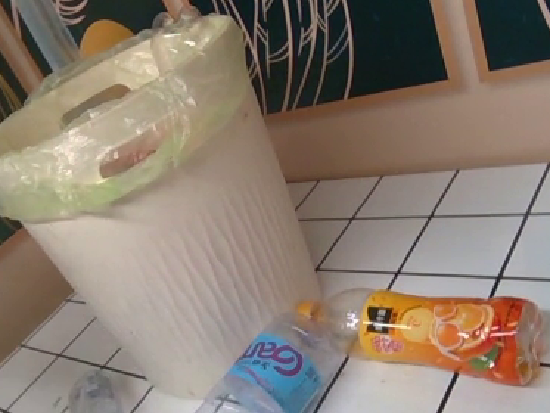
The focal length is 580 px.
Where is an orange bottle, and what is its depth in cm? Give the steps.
Location: (468, 337)
Opposite edges: (331, 330), (540, 342)
Size in pixels = √((540 − 331)² + (342 − 330)²) = 209 px
True size ≈ 16.5 cm
Depth = focal length × true size / size in pixels = 580 × 16.5 / 209 = 45.8 cm
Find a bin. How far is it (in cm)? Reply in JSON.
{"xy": [137, 168], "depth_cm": 42.9}
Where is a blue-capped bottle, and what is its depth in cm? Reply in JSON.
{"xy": [285, 370], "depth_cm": 47.4}
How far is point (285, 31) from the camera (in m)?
0.733
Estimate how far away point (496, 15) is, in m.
0.588
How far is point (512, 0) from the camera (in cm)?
57.1
